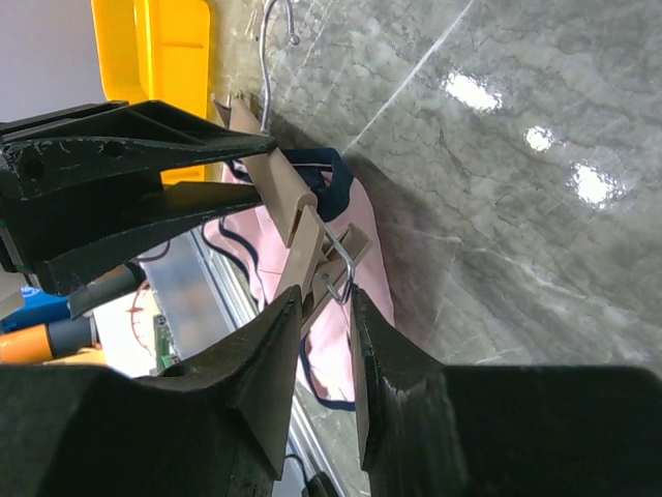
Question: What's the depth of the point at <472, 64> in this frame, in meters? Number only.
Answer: 0.174

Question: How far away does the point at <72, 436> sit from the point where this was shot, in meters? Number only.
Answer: 0.032

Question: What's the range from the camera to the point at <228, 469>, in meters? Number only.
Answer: 0.067

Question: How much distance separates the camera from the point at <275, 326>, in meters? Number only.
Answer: 0.104

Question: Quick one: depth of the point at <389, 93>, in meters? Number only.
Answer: 0.218

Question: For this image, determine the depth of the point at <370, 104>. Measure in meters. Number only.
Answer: 0.231

